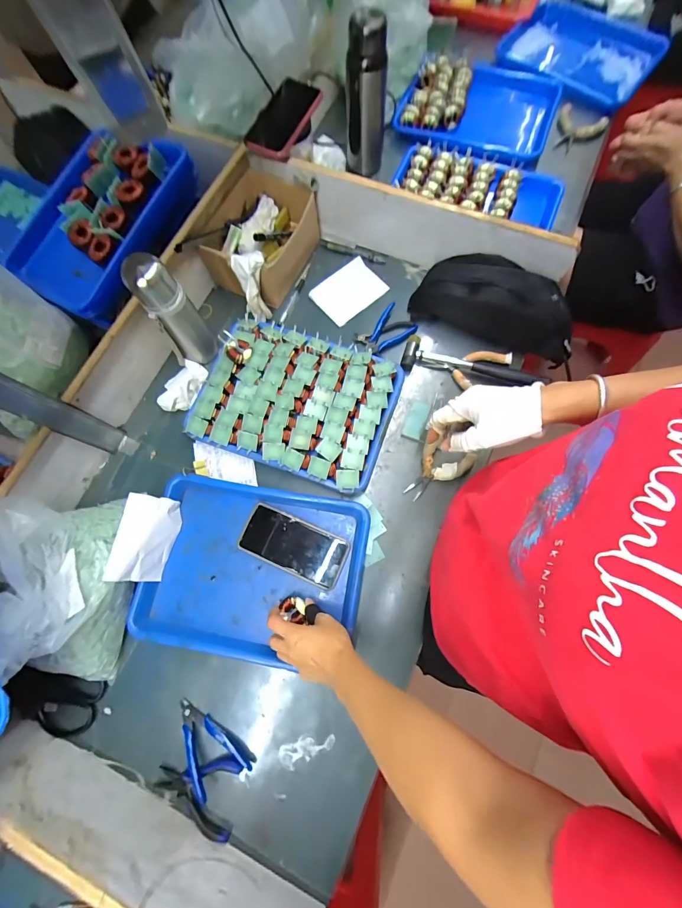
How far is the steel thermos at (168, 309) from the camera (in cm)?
56.6
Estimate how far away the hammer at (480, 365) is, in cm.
61.4
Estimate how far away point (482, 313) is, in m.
0.566
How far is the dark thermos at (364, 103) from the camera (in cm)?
67.9
